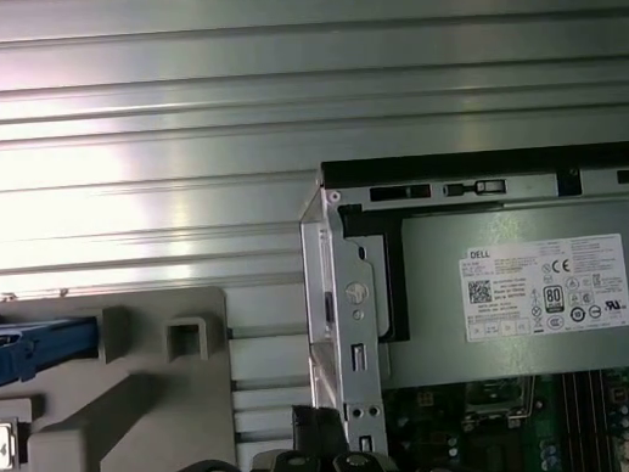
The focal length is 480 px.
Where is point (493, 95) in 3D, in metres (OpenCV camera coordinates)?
(0.144, -0.113, 0.398)

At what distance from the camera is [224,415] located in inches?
14.06

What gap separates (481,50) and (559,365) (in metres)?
0.275

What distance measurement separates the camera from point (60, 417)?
0.342 metres

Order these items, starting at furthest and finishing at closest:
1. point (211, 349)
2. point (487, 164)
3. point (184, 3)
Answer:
point (184, 3) → point (211, 349) → point (487, 164)

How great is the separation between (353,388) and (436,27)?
1.038ft

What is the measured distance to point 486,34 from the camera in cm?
40.1

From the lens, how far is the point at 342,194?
21.0 cm

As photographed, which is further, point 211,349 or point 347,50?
point 347,50

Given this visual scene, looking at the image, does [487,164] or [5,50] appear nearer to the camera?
[487,164]

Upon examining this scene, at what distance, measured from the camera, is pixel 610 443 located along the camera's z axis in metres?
0.361

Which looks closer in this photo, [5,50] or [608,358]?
[608,358]

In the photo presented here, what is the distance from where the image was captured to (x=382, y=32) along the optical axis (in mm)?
394

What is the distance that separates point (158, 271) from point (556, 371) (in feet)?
0.896

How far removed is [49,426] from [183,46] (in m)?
0.290

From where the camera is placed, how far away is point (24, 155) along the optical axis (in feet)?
1.191

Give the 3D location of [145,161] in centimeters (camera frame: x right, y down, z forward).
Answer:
(-13.3, -5.9, 37.1)

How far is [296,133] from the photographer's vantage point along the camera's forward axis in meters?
0.382

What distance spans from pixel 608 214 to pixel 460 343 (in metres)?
0.092

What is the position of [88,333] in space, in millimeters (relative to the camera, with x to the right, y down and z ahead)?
(-149, 64, 306)

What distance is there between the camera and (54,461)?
0.212 meters

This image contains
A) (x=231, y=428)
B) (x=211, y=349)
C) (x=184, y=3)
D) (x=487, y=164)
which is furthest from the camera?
(x=184, y=3)

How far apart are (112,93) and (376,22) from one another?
0.718ft
